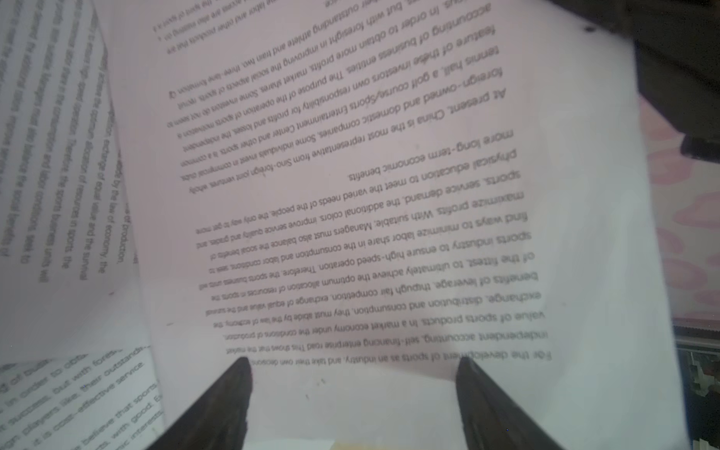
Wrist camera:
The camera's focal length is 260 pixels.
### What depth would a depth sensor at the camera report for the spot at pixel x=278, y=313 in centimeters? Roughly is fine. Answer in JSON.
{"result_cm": 12}

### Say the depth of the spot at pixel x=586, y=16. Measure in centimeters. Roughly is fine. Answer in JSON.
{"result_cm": 8}

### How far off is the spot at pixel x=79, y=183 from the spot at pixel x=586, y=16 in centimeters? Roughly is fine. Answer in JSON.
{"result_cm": 21}

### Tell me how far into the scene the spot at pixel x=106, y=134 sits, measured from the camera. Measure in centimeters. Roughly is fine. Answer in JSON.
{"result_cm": 13}

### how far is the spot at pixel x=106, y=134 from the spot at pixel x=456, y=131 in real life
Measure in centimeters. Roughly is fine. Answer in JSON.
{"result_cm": 17}

